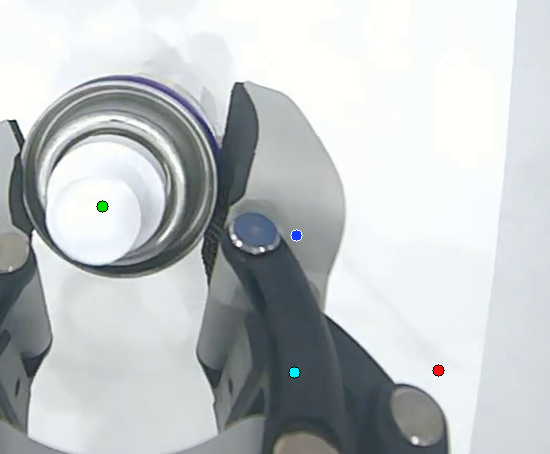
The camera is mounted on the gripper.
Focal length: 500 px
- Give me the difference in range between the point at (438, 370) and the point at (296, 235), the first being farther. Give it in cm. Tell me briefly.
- 14.7 centimetres, approximately.
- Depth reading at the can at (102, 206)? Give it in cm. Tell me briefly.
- It's roughly 8.3 centimetres from the lens.
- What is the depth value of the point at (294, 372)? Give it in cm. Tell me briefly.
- The camera is 7.5 centimetres from the point at (294, 372).
